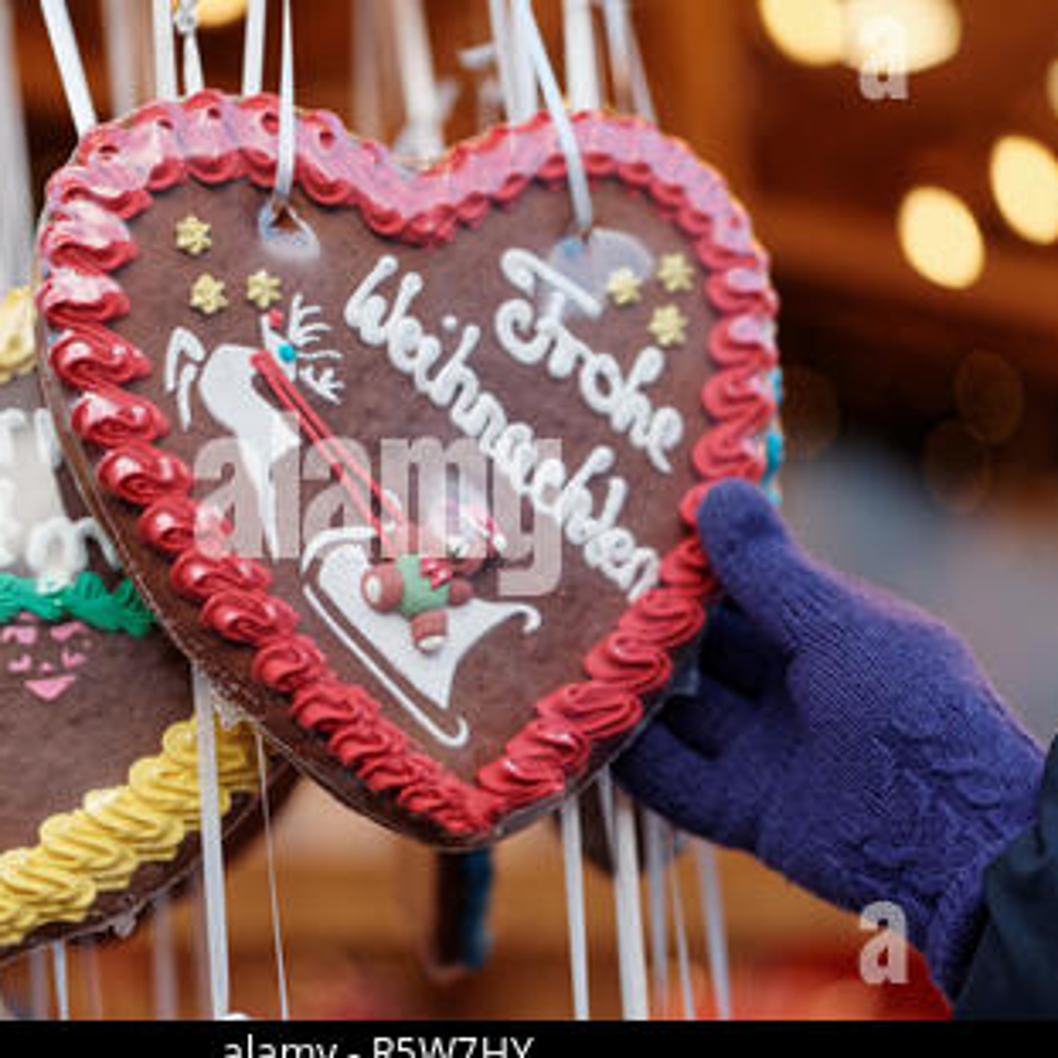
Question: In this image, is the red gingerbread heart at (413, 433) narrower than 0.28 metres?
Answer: yes

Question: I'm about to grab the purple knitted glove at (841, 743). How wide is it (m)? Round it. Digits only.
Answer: 0.08

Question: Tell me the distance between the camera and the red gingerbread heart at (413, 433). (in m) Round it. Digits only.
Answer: 0.64

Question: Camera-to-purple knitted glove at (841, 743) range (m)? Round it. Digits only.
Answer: 0.64

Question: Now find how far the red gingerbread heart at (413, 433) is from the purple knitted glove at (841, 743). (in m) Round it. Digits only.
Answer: 0.14

